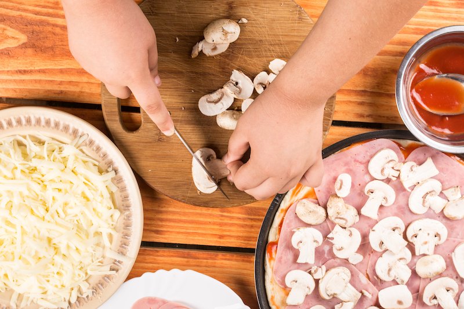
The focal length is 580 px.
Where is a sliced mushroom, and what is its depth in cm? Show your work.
Location: (210, 167)
Edge pixels: (207, 193), (208, 148)
Apparent size = sqrt((208 - 207)^2 + (193 - 148)^2) = 45 px
Actual size: about 4.6 cm
Depth = focal length * actual size / apparent size = 580 * 4.6 / 45 = 59.3 cm
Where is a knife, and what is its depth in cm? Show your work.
Location: (199, 161)
Edge pixels: (174, 127), (229, 200)
Apparent size = sqrt((229 - 174)^2 + (200 - 127)^2) = 91 px
Actual size: about 9.2 cm
Depth = focal length * actual size / apparent size = 580 * 9.2 / 91 = 58.6 cm
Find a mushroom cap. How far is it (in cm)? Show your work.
Location: (215, 102)
Edge pixels: (199, 109), (232, 96)
Apparent size = sqrt((232 - 199)^2 + (109 - 96)^2) = 35 px
Actual size: about 3.6 cm
Depth = focal length * actual size / apparent size = 580 * 3.6 / 35 = 59.7 cm
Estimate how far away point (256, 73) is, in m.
0.604
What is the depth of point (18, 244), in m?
0.570
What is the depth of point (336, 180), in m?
0.606
